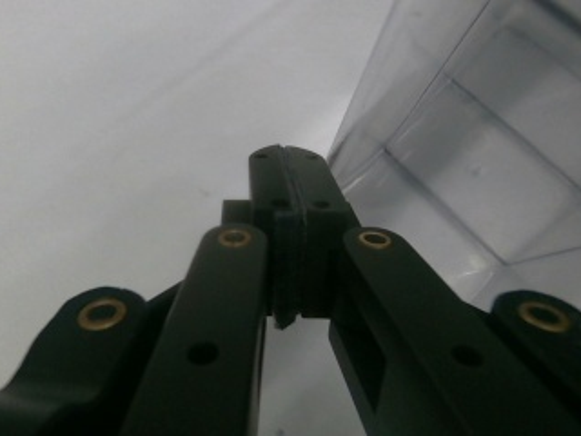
Query: Would the spot at <160, 131> be more than 30 centimeters from the camera in this shot?
Result: no
Query: Compute the norm of the vector from the spot at <173, 31> to the spot at <20, 277>. [cm] No need to be exact.
Result: Close to 11 centimeters.
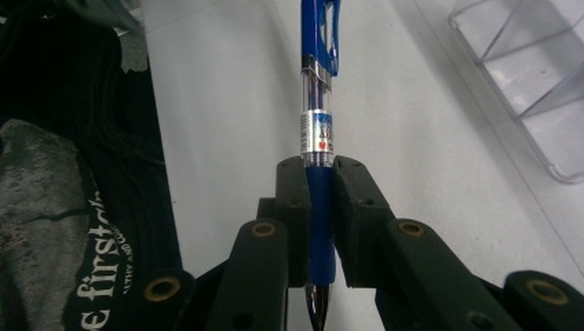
Query: Would the spot at <120, 157> be more than 10 centimeters from the camera in this shot?
Result: yes
Query: Compute the norm of the vector from the spot at <22, 200> to the spot at <83, 217>. [cm] No need to be exact.
Result: Close to 3 centimeters.
